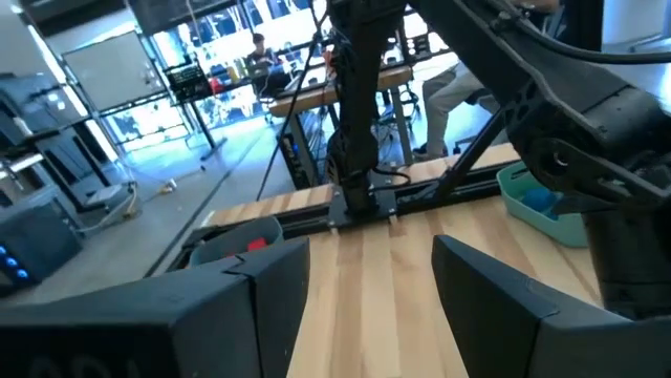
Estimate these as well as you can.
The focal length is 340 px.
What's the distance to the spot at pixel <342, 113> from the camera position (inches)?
It's roughly 19.1 inches from the lens.
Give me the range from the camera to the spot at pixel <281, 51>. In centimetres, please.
Somewhere near 362.6 centimetres.
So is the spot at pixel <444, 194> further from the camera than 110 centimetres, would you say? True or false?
false
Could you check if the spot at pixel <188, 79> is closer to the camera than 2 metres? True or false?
false
